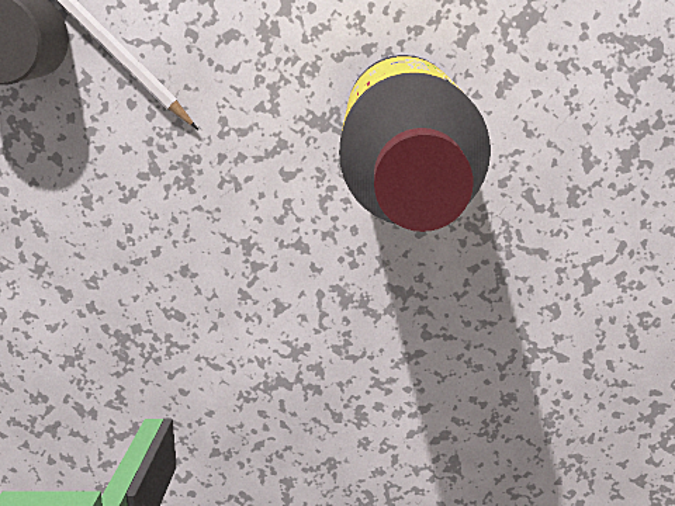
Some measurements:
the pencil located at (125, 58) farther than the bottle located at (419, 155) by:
14.7 centimetres.
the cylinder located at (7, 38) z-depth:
35.2 centimetres.
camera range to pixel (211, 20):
38.0 centimetres.
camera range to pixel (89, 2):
38.0 centimetres.
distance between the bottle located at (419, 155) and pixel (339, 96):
16.4 centimetres.
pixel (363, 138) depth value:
26.7 centimetres.
